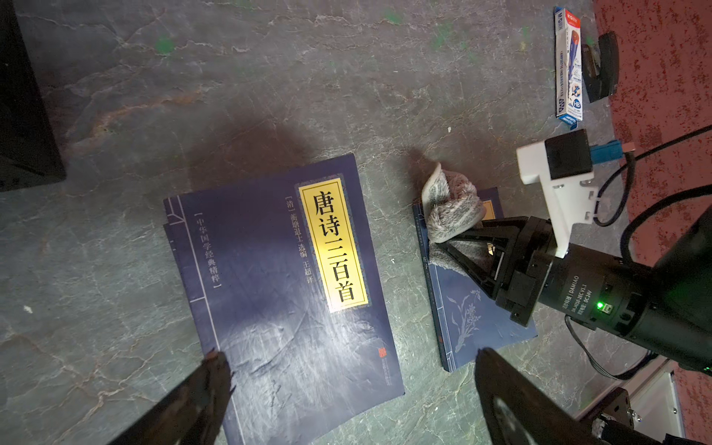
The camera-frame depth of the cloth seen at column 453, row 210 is 247 millimetres.
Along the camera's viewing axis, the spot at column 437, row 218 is 253 millimetres out.
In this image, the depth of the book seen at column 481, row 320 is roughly 307 millimetres.
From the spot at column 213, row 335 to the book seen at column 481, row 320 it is 291 millimetres.
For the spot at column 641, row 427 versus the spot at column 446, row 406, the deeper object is the spot at column 641, row 427.
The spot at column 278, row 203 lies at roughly 175 millimetres from the camera.
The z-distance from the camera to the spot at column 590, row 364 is 413 millimetres.
